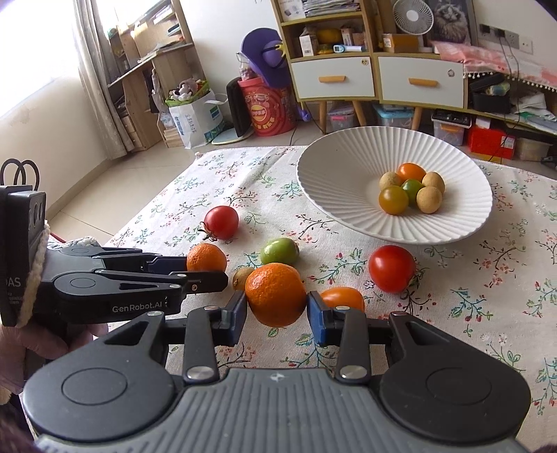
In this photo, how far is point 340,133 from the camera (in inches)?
11.86

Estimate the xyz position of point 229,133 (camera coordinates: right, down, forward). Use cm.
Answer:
(-28.4, -62.6, 147.5)

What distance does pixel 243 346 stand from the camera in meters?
0.187

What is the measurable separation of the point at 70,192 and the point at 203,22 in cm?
169.9

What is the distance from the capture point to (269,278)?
0.430 ft

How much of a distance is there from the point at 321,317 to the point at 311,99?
117.0 centimetres

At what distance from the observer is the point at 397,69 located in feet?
2.551

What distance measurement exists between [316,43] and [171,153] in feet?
3.928

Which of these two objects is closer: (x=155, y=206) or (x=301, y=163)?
(x=301, y=163)

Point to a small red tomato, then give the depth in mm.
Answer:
(391, 268), 173 mm

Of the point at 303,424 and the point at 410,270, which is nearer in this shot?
the point at 303,424

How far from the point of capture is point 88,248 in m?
0.195

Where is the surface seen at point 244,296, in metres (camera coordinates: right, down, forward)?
(-0.017, 0.031, 0.131)

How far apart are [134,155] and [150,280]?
7.292 ft

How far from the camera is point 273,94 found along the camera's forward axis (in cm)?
118.6

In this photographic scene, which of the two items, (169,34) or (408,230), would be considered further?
(169,34)

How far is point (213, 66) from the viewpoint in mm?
1397

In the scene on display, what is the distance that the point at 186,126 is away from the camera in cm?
143.9

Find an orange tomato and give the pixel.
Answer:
(342,298)

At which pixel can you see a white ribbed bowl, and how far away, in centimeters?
(330, 181), 25.7 centimeters
